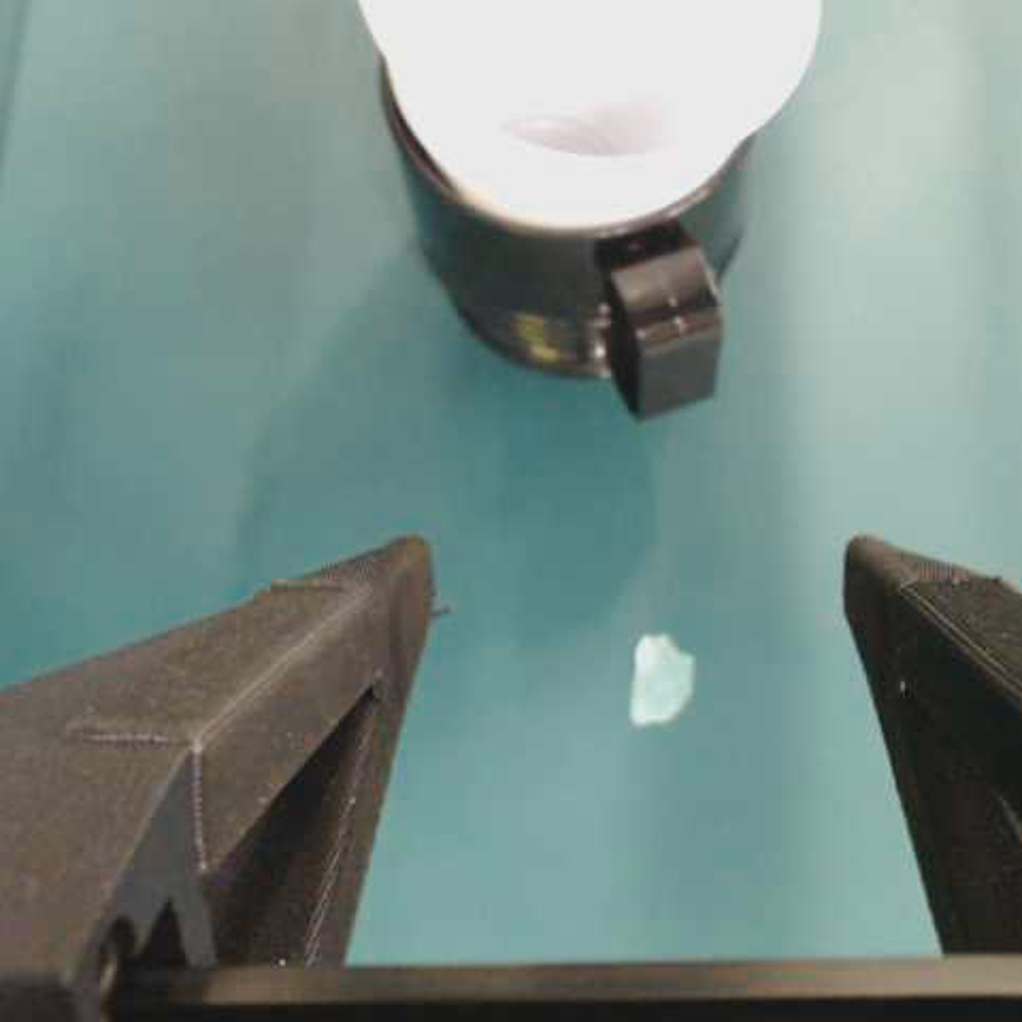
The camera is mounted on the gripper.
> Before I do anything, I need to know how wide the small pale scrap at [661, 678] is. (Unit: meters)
0.013 meters wide.
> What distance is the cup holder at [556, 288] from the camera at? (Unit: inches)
About 9.9 inches from the camera.
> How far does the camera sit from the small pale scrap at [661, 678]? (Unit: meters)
0.273 meters from the camera.
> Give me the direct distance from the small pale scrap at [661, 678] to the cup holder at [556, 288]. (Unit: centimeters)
My estimate is 8.1 centimeters.
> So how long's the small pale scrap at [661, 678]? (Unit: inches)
Best guess, 0.7 inches.
